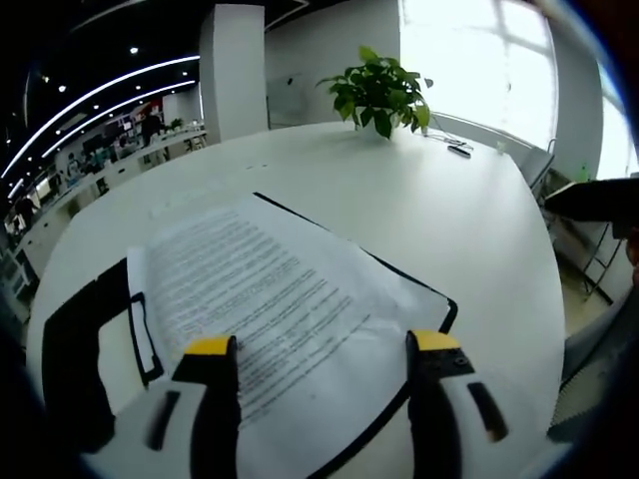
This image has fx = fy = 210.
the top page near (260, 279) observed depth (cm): 16.6
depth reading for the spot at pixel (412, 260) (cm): 19.3
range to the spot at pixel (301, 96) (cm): 258.4
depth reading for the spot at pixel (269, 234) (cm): 21.9
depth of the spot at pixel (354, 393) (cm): 9.2
